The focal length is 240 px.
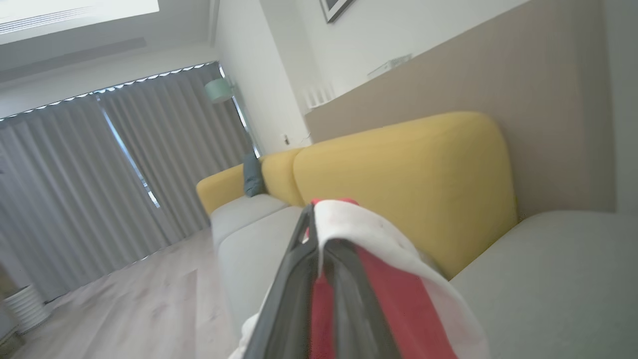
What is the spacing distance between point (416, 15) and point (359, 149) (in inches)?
28.33

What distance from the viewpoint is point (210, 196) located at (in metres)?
2.63

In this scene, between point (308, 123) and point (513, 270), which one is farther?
point (308, 123)

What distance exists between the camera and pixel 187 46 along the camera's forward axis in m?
3.18

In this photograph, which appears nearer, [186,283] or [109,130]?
[186,283]

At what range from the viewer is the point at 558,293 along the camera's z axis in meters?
0.39

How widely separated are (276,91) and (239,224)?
1185 mm

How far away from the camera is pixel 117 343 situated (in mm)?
1412

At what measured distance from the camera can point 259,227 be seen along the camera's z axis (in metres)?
1.38

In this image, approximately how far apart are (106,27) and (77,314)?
2728 millimetres

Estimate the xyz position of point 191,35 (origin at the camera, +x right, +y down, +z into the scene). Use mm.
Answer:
(-1601, -1947, 2985)

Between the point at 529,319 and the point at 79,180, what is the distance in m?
4.02

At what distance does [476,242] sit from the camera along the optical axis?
671 mm

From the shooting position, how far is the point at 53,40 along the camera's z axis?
2106 millimetres

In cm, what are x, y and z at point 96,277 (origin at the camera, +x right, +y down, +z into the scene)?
(-276.3, 109.0, 290.7)

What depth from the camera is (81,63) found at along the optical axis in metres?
2.64

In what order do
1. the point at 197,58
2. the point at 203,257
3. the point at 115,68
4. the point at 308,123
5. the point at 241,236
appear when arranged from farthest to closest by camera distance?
the point at 197,58, the point at 115,68, the point at 203,257, the point at 308,123, the point at 241,236
